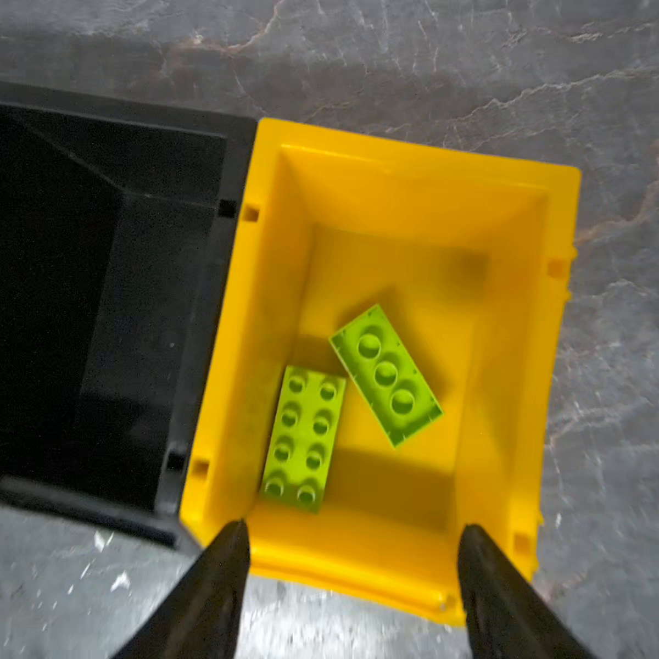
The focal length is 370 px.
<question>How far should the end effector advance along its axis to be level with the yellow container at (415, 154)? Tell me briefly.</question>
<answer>0.085 m in the pointing direction.</answer>
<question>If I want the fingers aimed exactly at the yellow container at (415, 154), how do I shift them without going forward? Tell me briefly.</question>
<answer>Just 0.023 m right and 0.080 m up.</answer>
